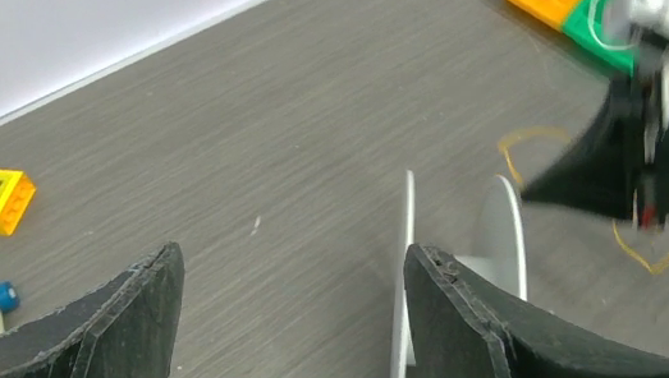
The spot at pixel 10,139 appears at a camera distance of 656 millimetres.
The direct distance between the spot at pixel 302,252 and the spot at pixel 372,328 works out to 104 millimetres.
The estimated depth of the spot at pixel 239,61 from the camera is 724 millimetres.
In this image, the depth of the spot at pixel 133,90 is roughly 701 millimetres.
